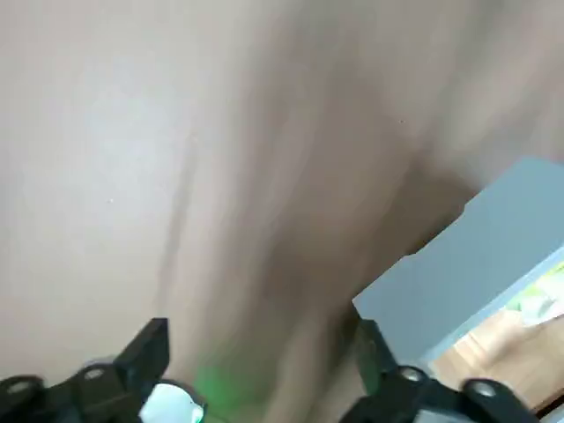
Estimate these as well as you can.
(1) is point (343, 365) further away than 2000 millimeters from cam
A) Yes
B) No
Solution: B
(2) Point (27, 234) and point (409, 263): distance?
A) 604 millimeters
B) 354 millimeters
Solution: A
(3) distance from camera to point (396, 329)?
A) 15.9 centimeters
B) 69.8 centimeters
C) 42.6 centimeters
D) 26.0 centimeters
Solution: C
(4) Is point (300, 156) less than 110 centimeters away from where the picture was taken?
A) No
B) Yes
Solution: B
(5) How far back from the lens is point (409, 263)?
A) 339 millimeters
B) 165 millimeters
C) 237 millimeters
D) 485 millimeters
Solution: D
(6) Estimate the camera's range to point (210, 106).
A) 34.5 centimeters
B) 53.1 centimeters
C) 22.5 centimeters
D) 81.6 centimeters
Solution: B
